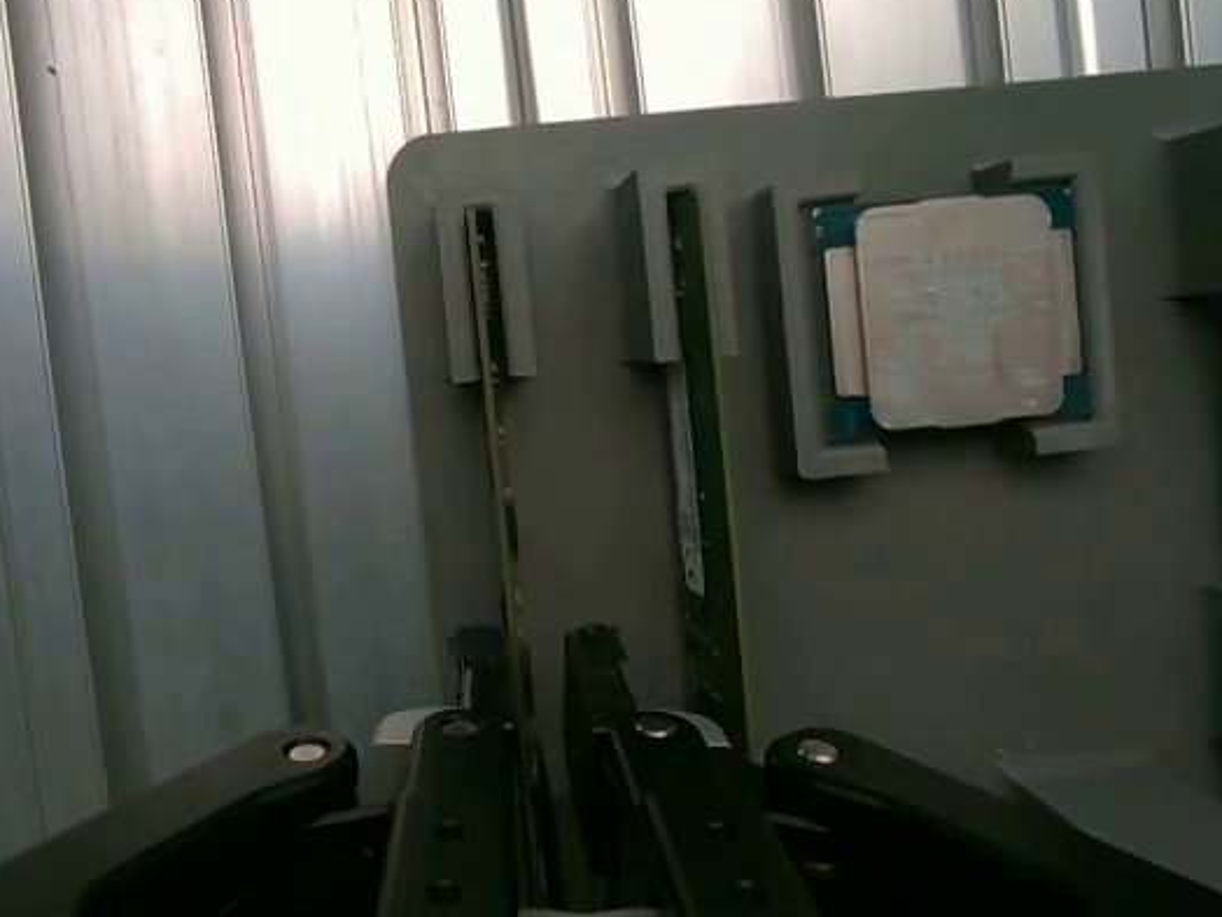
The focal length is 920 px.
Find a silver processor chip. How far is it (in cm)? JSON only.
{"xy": [964, 281], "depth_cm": 17.4}
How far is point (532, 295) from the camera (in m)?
0.18
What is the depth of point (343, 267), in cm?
19.1
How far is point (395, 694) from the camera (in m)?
0.19
